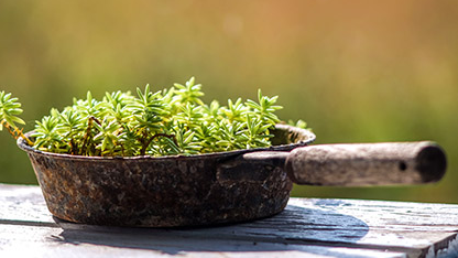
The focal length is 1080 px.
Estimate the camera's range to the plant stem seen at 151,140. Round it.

About 73cm.

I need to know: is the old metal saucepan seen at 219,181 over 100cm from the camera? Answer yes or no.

No.

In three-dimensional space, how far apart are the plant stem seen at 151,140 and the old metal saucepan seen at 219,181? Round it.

About 6cm.

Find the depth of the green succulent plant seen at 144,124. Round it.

About 73cm.

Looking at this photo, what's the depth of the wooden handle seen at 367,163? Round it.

About 64cm.

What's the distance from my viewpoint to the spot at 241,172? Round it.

About 71cm.

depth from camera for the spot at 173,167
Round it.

About 71cm.

